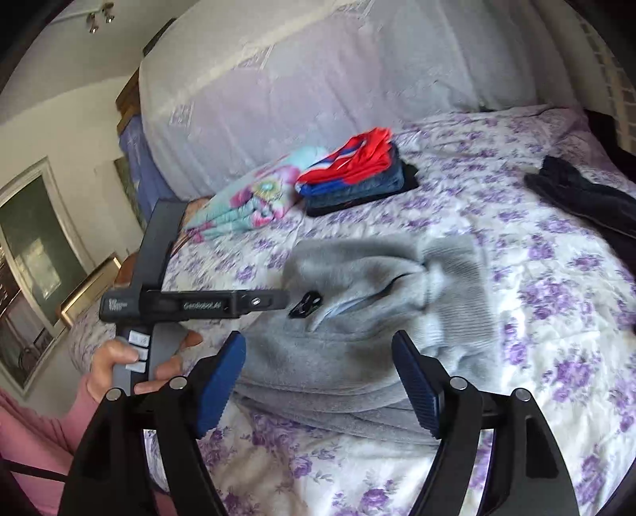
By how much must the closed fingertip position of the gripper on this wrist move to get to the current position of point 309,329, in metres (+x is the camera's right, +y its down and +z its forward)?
(-0.008, 0.009, 0.057)

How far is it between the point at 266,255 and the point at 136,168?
63.91 inches

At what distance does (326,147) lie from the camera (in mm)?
867

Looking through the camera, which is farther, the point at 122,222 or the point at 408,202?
the point at 122,222

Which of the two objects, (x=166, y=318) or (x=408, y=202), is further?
(x=408, y=202)

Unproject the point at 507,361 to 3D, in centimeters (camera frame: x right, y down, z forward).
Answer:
(15.4, 7.4, 14.6)

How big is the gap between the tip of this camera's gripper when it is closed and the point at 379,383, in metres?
0.048

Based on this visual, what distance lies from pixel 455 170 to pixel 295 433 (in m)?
0.639

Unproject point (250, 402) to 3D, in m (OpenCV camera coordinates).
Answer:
(-0.065, 0.125, 0.203)

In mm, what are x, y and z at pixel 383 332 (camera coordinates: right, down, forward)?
(40, 38, 148)

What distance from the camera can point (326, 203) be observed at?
22.66 inches

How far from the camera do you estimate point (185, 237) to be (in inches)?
33.14

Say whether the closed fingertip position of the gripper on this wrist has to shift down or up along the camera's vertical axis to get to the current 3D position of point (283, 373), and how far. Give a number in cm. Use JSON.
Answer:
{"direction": "down", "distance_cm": 3.9}

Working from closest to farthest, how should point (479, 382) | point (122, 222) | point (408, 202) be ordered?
point (479, 382) < point (408, 202) < point (122, 222)

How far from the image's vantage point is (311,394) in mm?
155

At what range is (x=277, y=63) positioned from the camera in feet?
2.203

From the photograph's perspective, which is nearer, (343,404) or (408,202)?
(343,404)

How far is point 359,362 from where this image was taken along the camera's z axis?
14.9cm

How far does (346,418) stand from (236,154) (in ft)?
3.633

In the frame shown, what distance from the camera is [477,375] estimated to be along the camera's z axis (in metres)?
0.131

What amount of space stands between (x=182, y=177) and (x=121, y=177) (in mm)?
893

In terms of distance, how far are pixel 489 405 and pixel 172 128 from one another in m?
1.389

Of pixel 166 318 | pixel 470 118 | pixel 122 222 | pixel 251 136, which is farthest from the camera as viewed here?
pixel 122 222

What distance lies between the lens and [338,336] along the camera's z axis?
17.1cm

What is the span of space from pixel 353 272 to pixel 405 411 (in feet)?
0.386

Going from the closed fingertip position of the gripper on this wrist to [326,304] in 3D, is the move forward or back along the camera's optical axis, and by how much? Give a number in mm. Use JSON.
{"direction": "forward", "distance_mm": 59}

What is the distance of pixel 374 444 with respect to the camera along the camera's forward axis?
13.8 centimetres
